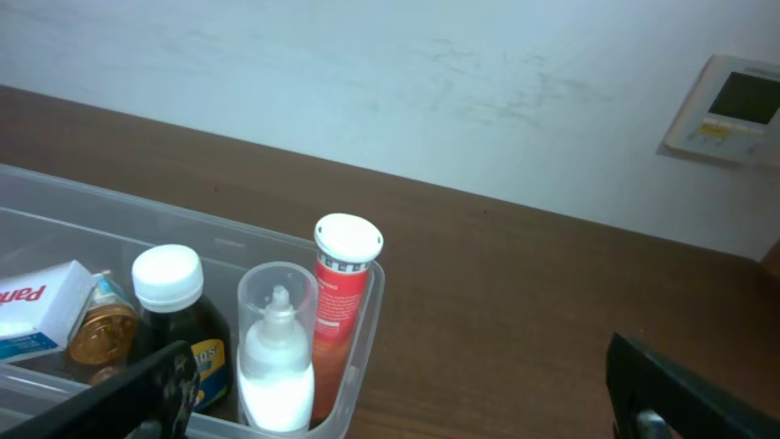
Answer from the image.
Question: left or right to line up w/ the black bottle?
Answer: left

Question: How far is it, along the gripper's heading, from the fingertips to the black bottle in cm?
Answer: roughly 8.7 centimeters

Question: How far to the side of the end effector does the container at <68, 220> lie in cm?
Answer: left by 22.2 centimeters

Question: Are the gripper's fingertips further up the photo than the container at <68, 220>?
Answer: no

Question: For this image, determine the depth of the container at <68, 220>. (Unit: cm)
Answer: roughly 27.2 centimeters

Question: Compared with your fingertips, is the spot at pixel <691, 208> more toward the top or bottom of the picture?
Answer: top

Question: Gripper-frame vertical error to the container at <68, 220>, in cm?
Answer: down by 4.3 centimeters

